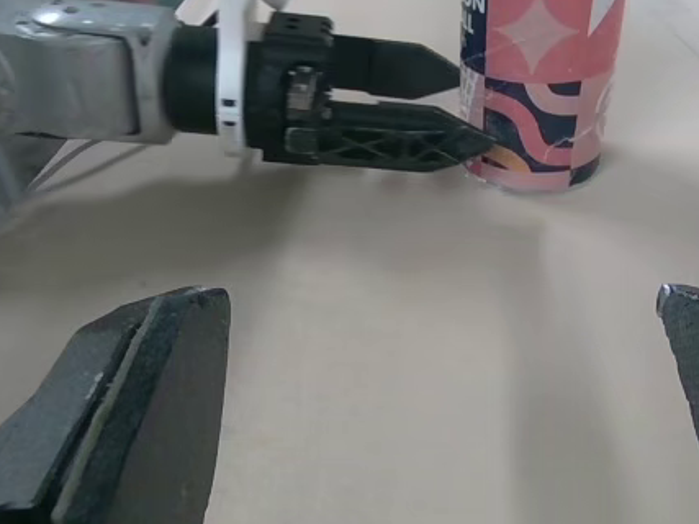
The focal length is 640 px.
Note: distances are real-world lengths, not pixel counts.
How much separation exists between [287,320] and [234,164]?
12.0cm

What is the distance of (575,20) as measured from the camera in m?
0.242

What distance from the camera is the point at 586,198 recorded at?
10.98 inches

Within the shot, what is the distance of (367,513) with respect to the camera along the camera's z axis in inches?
6.85

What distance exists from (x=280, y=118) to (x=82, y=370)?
0.701 feet

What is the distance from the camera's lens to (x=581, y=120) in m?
0.269

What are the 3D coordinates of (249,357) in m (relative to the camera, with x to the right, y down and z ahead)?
(-0.034, 0.032, 0.222)

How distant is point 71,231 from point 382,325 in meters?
0.152

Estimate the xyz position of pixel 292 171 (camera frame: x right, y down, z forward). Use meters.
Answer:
(-0.028, -0.045, 0.317)

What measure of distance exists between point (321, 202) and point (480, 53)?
0.309 feet

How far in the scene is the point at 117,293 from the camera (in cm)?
25.6

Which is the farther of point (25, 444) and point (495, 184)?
point (495, 184)

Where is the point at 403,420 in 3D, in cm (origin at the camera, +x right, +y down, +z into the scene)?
(1.6, 4.8, 19.7)

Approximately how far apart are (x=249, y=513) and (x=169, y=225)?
0.150 meters

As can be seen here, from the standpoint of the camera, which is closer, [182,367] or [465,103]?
[182,367]

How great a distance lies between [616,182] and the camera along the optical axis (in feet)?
0.942

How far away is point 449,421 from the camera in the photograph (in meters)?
0.195

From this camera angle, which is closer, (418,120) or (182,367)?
(182,367)

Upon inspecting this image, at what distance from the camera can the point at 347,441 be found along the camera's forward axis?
0.193 metres

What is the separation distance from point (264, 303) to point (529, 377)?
3.91 inches

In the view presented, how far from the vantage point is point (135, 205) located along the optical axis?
11.94 inches
